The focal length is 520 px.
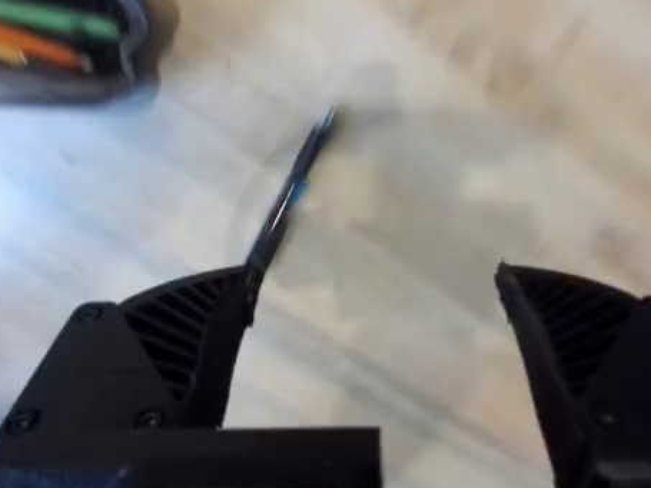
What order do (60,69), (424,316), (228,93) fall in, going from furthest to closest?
(424,316), (228,93), (60,69)

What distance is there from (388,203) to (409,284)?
66 mm

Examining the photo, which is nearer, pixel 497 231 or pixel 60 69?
pixel 60 69

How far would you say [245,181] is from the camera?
15.11 inches

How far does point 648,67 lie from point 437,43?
0.556ft

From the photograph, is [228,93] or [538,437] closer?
[228,93]

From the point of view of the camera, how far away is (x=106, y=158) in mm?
378

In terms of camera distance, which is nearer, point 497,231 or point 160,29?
point 160,29

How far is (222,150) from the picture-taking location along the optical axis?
379 millimetres

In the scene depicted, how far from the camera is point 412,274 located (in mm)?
403

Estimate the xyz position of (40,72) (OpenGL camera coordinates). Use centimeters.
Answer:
(-17.0, 10.3, -33.0)

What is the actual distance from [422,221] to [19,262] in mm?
293

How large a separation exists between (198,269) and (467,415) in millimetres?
250

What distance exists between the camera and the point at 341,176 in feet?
1.264

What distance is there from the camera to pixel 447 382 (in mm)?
426

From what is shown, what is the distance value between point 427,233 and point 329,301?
0.091 meters

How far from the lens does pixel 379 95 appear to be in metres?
0.374

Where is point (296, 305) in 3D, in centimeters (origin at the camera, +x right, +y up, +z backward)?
(-2.1, -4.7, -40.6)

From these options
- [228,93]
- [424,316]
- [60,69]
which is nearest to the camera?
[60,69]

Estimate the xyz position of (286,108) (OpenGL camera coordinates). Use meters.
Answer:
(-0.027, 0.096, -0.374)

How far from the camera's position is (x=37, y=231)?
389mm

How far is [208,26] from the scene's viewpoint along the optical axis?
1.184 ft

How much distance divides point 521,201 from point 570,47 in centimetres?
12.0
